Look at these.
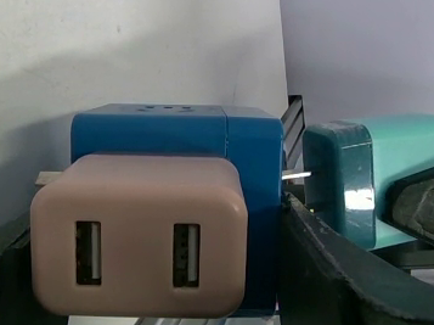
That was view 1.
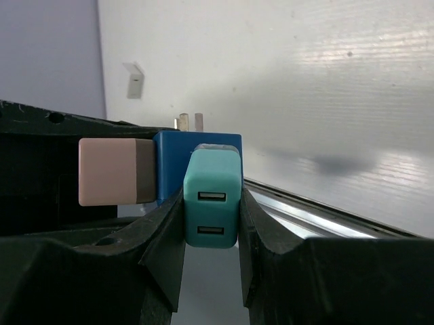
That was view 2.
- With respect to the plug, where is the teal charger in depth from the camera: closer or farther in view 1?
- farther
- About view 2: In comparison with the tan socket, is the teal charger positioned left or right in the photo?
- right
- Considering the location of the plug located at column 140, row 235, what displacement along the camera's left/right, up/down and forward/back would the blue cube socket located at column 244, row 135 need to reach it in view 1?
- left: 1.0 inches / down: 0.8 inches / back: 1.3 inches
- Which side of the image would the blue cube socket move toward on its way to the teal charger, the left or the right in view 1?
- right
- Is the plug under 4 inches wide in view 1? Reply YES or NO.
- YES
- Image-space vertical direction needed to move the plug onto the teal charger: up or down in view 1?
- up
